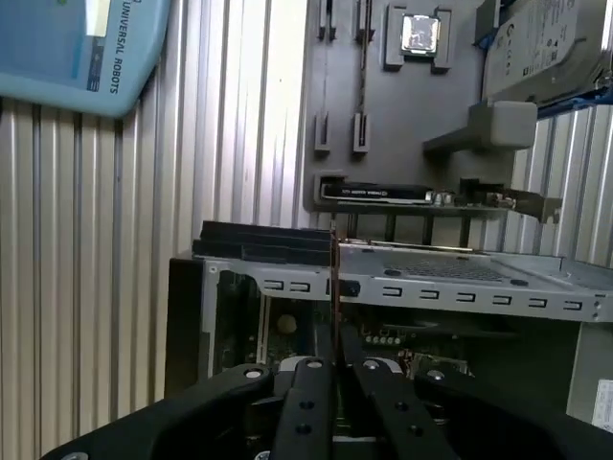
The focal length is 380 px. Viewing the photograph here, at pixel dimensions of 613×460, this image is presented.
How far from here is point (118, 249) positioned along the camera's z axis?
38.0cm

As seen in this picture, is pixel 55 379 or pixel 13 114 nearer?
pixel 13 114

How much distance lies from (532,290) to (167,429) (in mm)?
215

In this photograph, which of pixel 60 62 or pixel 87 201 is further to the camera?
pixel 87 201

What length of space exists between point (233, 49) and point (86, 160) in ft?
0.59

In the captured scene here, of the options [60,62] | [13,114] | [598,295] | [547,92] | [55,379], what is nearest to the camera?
[598,295]

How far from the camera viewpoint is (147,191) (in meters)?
0.37

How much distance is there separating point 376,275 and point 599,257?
1.034ft

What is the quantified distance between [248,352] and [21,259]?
24.9cm

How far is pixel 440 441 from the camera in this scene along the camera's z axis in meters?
0.07

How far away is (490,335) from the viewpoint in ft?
0.79

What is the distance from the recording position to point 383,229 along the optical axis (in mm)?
386

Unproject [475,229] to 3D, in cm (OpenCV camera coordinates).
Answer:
(17.3, -0.5, 38.9)

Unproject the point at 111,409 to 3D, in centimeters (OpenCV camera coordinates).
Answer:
(-20.9, 18.7, 40.1)

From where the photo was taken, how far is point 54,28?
0.33 meters

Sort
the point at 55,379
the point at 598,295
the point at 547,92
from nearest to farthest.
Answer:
the point at 598,295 → the point at 547,92 → the point at 55,379

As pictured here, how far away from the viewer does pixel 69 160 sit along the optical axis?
368mm

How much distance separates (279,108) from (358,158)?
91mm

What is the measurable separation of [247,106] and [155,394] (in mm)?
313

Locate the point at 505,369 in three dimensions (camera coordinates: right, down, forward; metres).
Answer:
(0.170, 0.116, 0.322)

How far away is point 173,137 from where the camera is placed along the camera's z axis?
368 mm

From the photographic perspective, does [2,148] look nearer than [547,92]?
No

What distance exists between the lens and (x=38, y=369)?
0.40 metres
